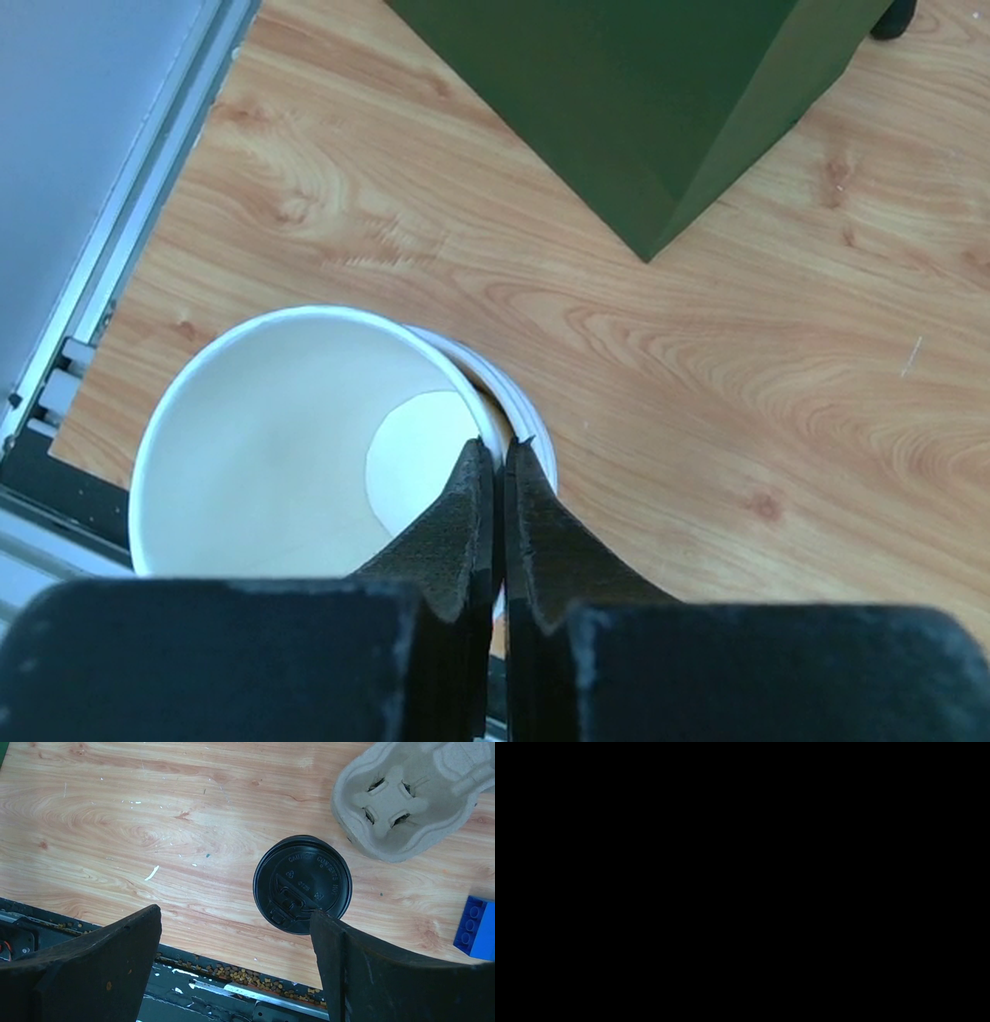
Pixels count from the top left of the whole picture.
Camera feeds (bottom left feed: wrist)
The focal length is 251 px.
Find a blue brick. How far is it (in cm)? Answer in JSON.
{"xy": [475, 926], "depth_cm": 27.5}
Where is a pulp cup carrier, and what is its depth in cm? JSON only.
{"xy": [409, 795], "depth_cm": 25.6}
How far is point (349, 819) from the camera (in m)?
0.235
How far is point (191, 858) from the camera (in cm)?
36.5
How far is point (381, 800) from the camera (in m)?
0.265
